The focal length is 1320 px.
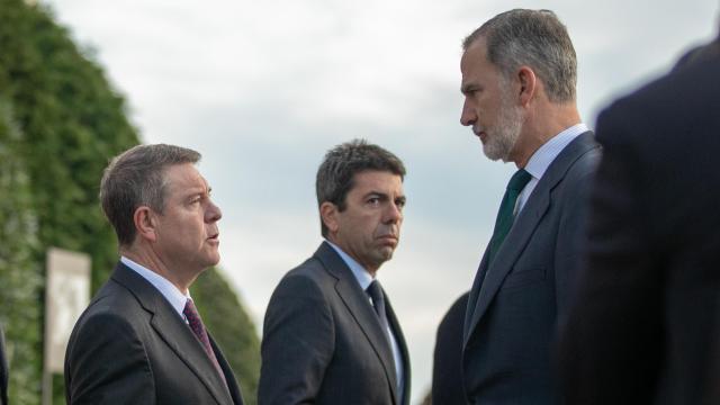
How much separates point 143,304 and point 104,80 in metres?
15.4

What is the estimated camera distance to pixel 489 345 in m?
3.94

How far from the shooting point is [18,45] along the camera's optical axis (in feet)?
58.1

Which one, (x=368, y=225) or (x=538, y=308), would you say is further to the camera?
(x=368, y=225)

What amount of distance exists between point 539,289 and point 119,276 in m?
1.83

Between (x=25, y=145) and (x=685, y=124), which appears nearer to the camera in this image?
(x=685, y=124)

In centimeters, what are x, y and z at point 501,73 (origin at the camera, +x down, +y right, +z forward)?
(-42, 46, 430)

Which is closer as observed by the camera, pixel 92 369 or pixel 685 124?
pixel 685 124

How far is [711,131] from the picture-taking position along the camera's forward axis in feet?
6.61

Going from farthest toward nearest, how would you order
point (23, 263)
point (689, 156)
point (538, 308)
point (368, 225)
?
point (23, 263)
point (368, 225)
point (538, 308)
point (689, 156)

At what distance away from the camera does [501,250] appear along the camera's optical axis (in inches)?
158

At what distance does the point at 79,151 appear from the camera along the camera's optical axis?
18406 millimetres

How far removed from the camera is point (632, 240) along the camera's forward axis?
79.4 inches

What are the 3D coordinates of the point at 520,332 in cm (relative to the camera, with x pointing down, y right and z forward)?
(38, 47, 388)

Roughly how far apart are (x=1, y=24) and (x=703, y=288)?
16590 mm

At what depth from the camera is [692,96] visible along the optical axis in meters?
2.05

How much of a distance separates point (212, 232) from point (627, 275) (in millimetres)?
3445

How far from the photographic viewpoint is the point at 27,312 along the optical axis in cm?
1568

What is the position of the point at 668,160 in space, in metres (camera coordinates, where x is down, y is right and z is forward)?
(-0.06, 0.47, 2.02)

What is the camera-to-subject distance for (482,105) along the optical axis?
4.32 m

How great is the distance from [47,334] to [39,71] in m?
5.77

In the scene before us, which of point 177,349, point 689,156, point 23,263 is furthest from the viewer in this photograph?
point 23,263

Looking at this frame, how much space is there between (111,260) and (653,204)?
17.1 metres
